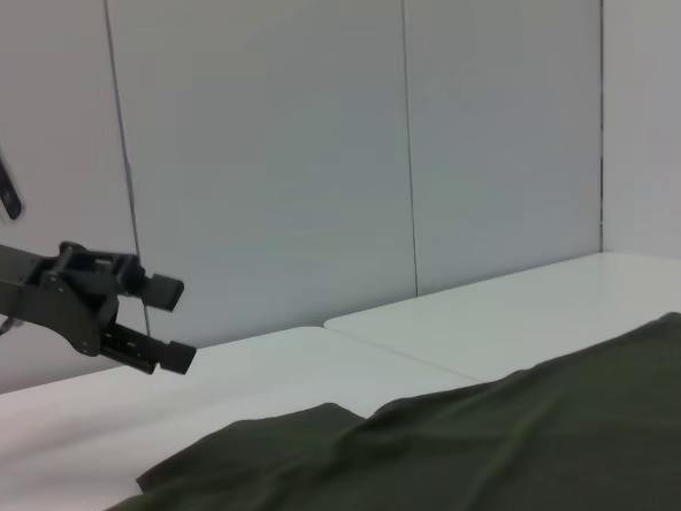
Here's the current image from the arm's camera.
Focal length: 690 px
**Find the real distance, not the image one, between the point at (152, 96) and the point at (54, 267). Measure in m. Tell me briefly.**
roughly 0.341 metres

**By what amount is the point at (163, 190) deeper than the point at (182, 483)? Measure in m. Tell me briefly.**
0.329 metres farther.

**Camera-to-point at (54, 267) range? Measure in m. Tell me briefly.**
Around 0.491 metres.

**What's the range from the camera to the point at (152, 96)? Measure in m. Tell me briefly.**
About 0.778 metres.

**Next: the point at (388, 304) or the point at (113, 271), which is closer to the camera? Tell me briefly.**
The point at (113, 271), it seems.

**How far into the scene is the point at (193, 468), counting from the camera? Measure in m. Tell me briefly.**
Depth: 0.499 metres.

